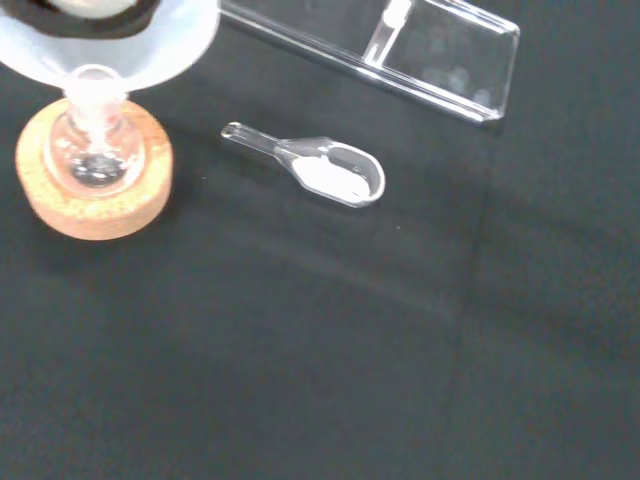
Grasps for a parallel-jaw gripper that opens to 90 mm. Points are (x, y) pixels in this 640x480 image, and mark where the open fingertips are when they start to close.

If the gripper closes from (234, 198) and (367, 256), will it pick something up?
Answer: No

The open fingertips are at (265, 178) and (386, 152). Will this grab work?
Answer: No

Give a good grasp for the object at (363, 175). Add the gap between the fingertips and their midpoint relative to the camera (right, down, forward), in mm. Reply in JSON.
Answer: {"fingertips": [[260, 147], [389, 197]], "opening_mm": 89, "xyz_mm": [2, -44, 392]}

